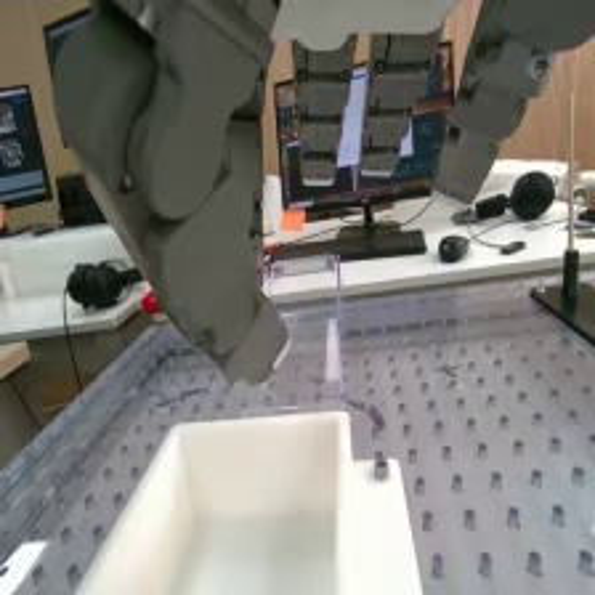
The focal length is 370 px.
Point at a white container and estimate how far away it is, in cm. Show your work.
Position in the image: (266, 506)
Edges: (128, 504), (405, 504)
Span in pixels = 405 - 128 = 277 px
Actual span: about 15.3 cm
Distance = focal length * actual span / span in pixels = 370 * 15.3 / 277 = 20.4 cm
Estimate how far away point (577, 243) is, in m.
0.805
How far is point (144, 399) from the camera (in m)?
0.390
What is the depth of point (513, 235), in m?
0.923
